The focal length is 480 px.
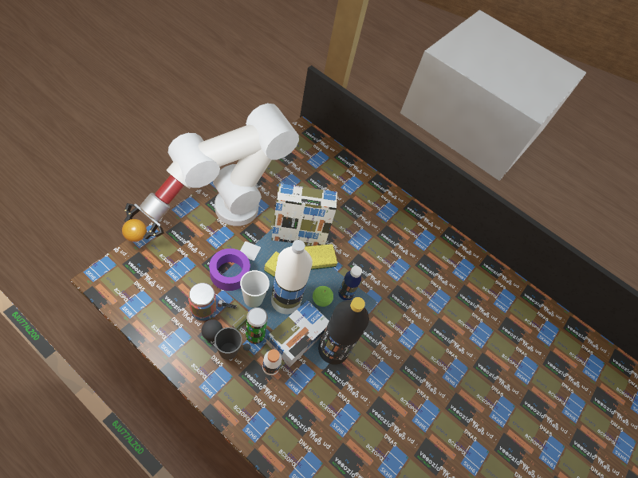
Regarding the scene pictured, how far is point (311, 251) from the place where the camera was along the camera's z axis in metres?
1.46

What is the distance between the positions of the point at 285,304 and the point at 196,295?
241 mm

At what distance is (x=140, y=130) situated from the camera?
8.071ft

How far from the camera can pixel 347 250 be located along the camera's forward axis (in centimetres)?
151.6

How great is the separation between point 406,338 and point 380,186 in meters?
0.56

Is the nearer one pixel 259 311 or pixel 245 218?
pixel 259 311

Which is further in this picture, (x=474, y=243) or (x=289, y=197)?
(x=474, y=243)

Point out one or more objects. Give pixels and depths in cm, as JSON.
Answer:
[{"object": "ball", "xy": [210, 329], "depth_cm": 125.3}, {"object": "bottle", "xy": [343, 331], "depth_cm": 111.6}, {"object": "box", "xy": [303, 214], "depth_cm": 136.5}, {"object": "cup", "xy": [254, 287], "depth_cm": 137.2}]

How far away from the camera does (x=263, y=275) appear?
1.31 metres

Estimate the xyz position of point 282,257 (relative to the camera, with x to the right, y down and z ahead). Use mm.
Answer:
(-90, 46, 1173)

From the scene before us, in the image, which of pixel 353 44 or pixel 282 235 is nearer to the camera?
pixel 282 235

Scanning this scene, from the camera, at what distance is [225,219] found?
4.846ft

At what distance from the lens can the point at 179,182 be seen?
1.32 m

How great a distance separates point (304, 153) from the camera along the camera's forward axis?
5.601 feet

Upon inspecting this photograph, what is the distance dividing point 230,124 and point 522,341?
183.3 cm

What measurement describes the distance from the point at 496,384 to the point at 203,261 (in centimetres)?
91.8

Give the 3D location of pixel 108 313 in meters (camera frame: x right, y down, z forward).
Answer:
(-0.570, 0.202, 1.290)

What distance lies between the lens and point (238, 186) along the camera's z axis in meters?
1.39
